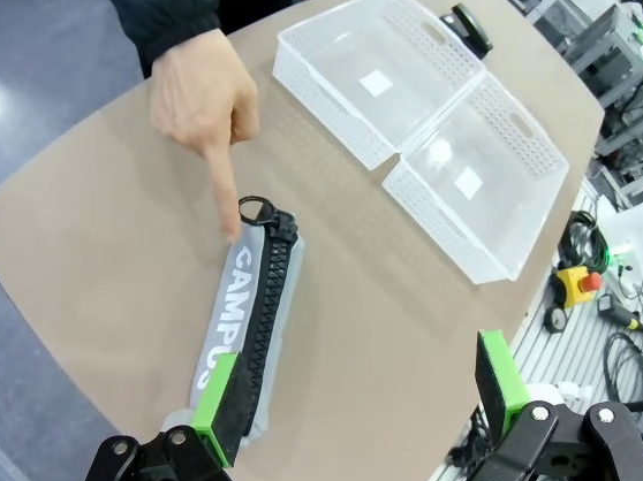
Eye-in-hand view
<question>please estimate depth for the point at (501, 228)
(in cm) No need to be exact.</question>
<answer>about 60 centimetres</answer>
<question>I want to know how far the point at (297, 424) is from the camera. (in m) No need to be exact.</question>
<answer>about 0.41 metres</answer>
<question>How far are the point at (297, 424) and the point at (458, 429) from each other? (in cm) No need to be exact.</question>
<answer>about 21 centimetres</answer>
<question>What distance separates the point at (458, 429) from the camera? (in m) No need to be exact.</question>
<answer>about 0.48 metres</answer>
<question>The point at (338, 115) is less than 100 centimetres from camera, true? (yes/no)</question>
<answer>yes</answer>
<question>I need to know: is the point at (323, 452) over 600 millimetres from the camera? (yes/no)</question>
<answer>no</answer>
